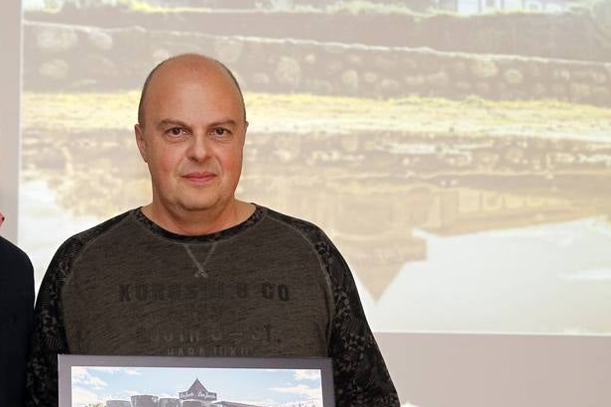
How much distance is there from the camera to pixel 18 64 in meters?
3.72

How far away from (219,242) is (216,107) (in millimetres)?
236

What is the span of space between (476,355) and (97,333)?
2.06m

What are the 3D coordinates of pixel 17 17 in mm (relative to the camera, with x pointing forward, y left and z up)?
(3730, 881, 570)

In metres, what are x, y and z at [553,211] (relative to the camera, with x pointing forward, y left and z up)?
(4.07, -0.80, -0.03)

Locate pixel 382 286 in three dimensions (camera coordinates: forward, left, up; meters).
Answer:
(3.92, -0.24, -0.26)

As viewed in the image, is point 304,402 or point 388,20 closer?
point 304,402

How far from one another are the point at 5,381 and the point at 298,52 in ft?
6.58

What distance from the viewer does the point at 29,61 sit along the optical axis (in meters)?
3.72

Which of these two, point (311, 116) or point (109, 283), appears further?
point (311, 116)

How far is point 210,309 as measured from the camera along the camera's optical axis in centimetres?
211

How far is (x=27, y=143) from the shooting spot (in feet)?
12.1

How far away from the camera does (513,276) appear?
13.2ft

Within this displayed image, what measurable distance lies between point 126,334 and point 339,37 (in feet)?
6.74

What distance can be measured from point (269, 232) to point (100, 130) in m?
1.68

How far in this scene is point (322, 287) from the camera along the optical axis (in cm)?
219

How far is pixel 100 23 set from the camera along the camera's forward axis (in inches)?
148

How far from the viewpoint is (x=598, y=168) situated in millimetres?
4125

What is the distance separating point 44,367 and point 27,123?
164 centimetres

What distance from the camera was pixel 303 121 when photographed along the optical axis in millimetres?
3916

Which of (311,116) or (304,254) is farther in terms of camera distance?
(311,116)
